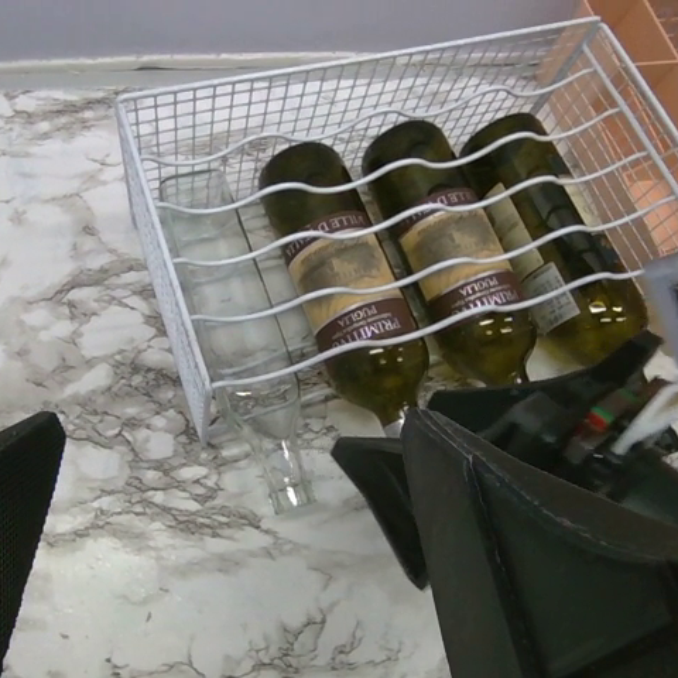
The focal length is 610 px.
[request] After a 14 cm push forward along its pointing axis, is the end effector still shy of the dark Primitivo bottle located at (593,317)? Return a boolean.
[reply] true
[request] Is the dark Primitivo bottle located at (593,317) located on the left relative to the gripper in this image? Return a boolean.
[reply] false
